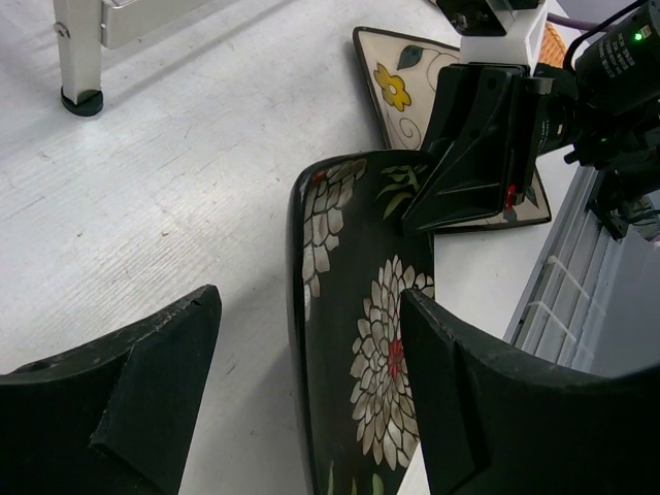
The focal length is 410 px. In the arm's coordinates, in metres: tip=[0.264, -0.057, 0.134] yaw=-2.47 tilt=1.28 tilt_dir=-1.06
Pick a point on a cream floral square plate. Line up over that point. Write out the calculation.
Cream floral square plate: at (402, 64)
Spot straight below the gripper: (293, 304)
Offset right in the picture ~ 0.155 m
Offset up in the picture ~ 0.282 m
Picture right, in the arm's axes = (cos(yaw), sin(yaw)) = (cos(-2.47), sin(-2.47)) = (-0.783, -0.622)
Picture up, in the arm's axes = (-sin(yaw), cos(yaw)) = (0.622, -0.783)
Move = offset right * picture right + offset up * picture up = 0.155 * (-0.783, -0.622) + 0.282 * (0.622, -0.783) = (0.054, -0.317) m
Target = tip + move = (0.264, -0.057) + (0.054, -0.317) = (0.318, -0.374) m
Distance to move = sqrt(0.054**2 + (-0.317)**2) = 0.322 m
Lined up to begin with (within 0.02 m)? 0.322 >= 0.02, so no
